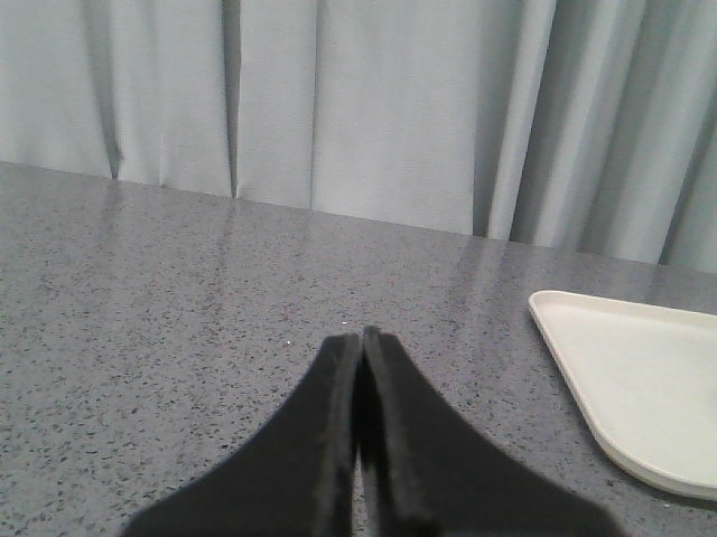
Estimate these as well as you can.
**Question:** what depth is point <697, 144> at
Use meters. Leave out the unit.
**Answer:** 0.619

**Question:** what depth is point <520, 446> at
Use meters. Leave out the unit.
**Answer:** 0.274

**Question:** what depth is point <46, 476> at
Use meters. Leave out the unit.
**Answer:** 0.215

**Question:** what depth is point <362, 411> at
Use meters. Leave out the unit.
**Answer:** 0.108

